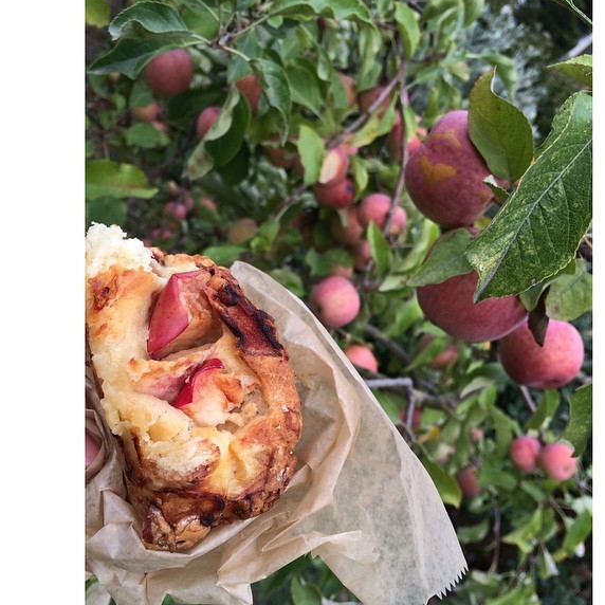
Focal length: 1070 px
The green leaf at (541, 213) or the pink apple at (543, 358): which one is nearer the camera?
The green leaf.
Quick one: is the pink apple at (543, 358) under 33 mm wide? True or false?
False.
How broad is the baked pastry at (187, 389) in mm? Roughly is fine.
79 mm.
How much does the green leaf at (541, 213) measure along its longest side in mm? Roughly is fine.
85 mm.
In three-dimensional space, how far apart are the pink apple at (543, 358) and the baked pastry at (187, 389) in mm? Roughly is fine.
312 mm.
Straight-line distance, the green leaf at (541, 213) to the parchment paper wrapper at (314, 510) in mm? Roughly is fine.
159 mm.
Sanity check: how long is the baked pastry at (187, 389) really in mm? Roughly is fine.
130 mm.
